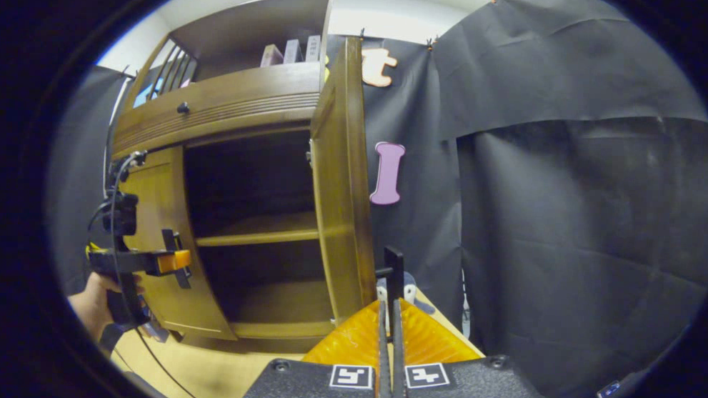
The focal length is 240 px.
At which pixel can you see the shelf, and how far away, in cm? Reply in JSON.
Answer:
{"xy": [259, 229], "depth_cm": 47.0}

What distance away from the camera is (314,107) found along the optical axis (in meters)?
0.374

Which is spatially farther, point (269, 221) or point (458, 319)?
point (458, 319)

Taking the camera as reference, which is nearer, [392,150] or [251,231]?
[251,231]

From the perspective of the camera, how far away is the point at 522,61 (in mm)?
414

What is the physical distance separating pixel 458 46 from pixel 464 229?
928mm

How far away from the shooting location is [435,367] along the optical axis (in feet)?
0.183

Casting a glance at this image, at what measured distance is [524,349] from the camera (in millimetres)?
423

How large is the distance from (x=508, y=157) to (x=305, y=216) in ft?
2.002

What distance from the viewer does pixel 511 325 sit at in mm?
509

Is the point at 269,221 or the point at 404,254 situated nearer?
the point at 269,221

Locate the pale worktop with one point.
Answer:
(212,371)

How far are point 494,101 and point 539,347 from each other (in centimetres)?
90.2

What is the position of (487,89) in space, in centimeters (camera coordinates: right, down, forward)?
(42.4, -42.6, 58.6)

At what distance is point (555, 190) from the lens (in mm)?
412

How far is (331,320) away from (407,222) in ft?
2.161

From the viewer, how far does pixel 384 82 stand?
3.163ft

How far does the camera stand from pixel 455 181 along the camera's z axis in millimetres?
974

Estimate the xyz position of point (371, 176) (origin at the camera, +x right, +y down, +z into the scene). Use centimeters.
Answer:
(7.4, -11.1, 100.2)
